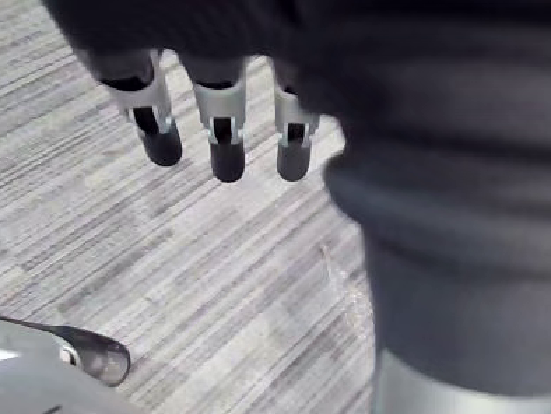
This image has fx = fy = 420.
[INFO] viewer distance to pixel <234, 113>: 6 in
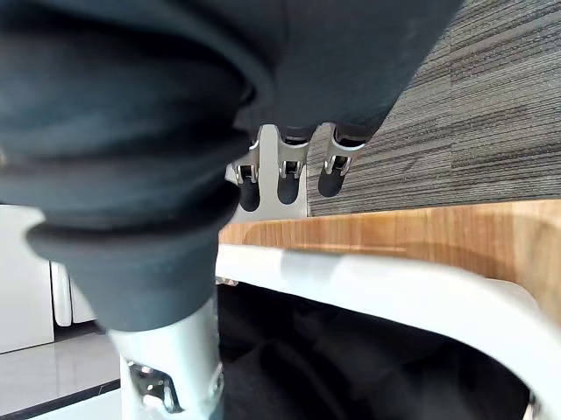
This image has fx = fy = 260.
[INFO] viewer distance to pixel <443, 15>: 2 in
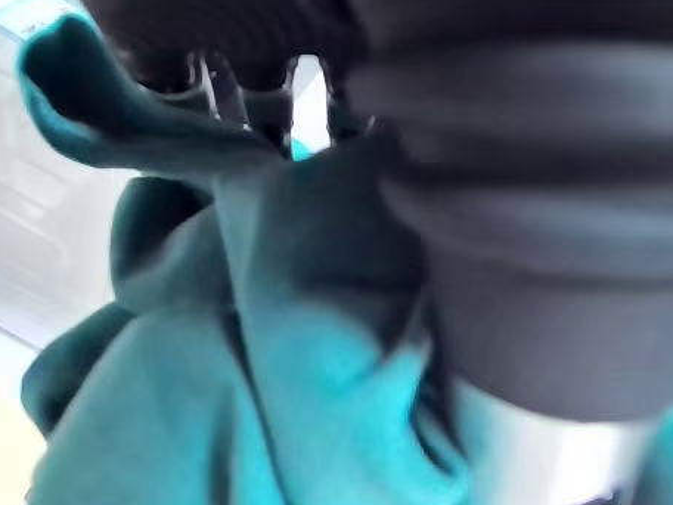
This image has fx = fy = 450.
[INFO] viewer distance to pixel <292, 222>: 3 in
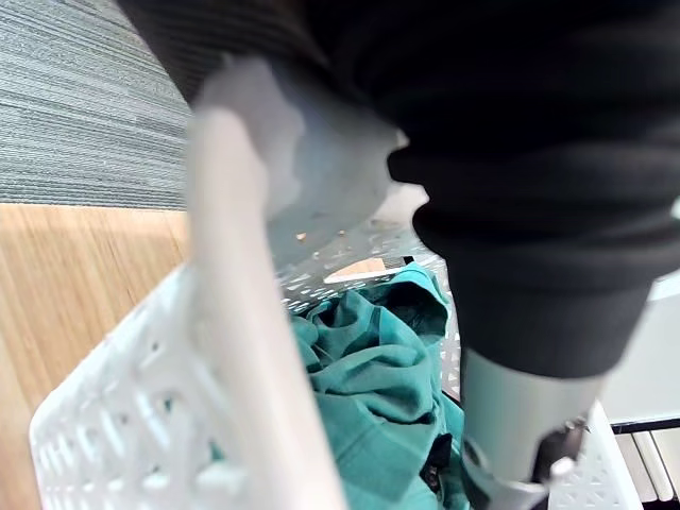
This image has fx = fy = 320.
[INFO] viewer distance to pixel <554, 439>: 3 in
